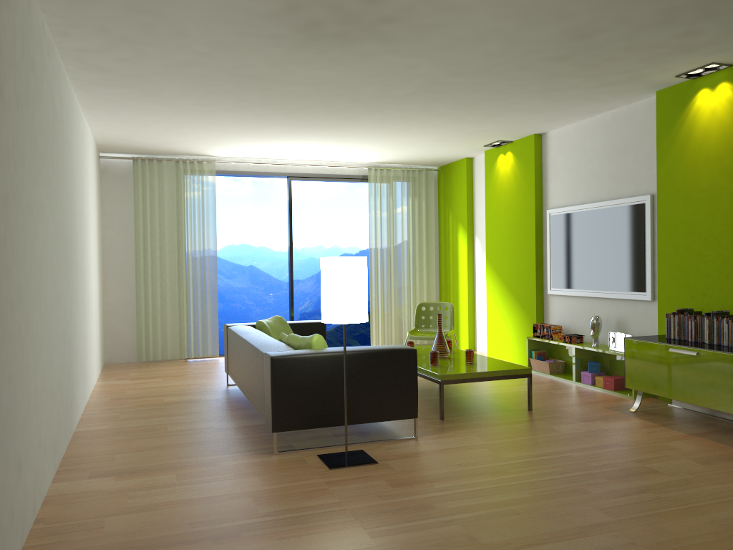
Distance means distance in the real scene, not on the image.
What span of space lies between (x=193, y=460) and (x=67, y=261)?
5.65 feet

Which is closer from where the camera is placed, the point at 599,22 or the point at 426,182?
the point at 599,22

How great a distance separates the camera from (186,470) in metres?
3.74

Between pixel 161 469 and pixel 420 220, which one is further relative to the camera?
pixel 420 220

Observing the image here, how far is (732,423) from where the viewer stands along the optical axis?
4617 millimetres

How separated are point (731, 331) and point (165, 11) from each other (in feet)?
13.9

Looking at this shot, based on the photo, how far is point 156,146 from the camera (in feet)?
24.6

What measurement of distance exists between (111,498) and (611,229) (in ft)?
15.9

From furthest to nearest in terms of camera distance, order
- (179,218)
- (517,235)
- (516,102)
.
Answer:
1. (179,218)
2. (517,235)
3. (516,102)

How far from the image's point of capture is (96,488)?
346 cm

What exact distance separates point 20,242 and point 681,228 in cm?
474

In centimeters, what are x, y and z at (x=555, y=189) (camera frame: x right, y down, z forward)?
(206, -93, 693)

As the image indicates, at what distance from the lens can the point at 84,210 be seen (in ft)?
18.9

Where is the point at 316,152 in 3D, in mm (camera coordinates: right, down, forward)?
(-635, -1557, 8100)

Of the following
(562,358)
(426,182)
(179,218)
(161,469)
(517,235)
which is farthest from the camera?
(426,182)

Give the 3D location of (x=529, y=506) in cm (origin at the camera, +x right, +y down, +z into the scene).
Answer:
(80, 113, 310)

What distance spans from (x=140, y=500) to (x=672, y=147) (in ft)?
15.5

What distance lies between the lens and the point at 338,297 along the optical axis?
374cm

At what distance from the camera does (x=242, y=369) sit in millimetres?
5242

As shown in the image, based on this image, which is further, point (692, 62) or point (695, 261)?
point (695, 261)

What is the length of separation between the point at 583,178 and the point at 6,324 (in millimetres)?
5507

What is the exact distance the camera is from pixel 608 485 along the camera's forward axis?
11.1 ft

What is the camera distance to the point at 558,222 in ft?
22.4
